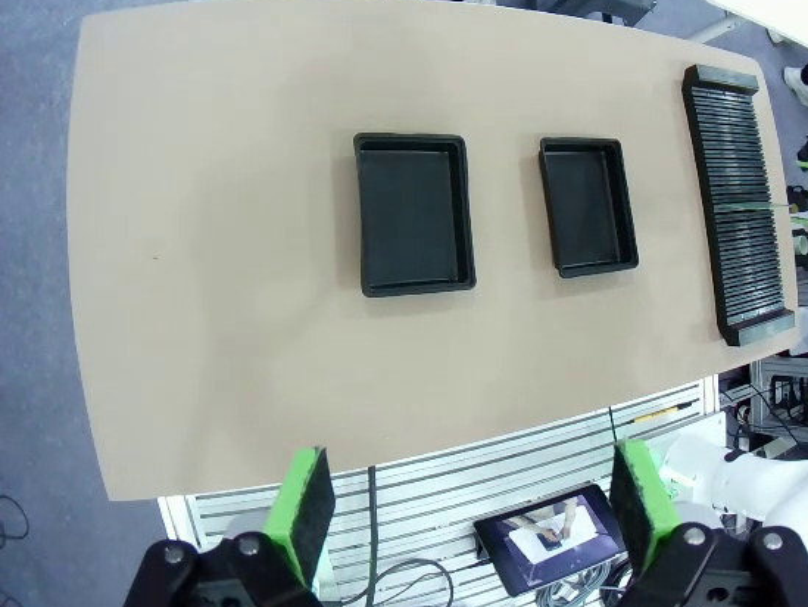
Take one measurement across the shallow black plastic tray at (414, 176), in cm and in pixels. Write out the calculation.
Physical size ≈ 13.0 cm
Edge pixels: (361, 216), (468, 211)
Apparent size = √((468 - 361)² + (216 - 211)²) = 107 px
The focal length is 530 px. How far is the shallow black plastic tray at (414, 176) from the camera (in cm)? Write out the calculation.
Distance = focal length × physical size / apparent size = 530 × 13.0 / 107 = 64.4 cm
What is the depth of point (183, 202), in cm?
53.5
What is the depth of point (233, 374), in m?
0.556
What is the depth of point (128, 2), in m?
1.179
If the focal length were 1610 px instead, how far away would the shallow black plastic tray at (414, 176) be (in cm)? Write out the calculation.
Distance = focal length × physical size / apparent size = 1610 × 13.0 / 107 = 195.6 cm
